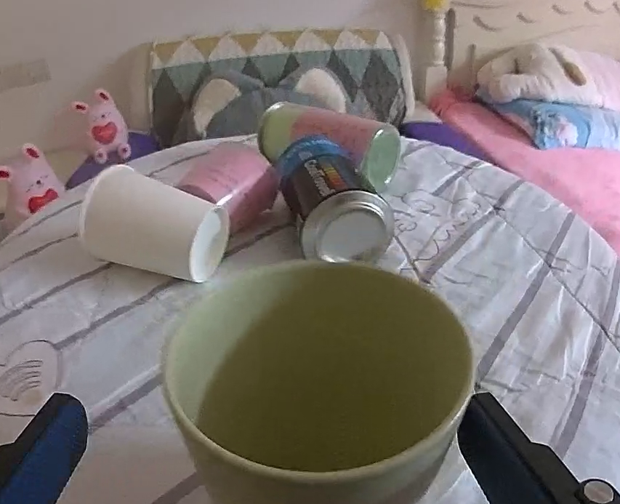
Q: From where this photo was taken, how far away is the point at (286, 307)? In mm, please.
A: Roughly 141 mm from the viewpoint.
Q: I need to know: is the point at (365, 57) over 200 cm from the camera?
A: Nope.
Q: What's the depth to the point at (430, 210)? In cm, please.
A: I'd say 38.1 cm.
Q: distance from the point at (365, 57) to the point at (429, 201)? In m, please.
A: 0.844 m or so.
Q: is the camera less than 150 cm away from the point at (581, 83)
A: Yep.
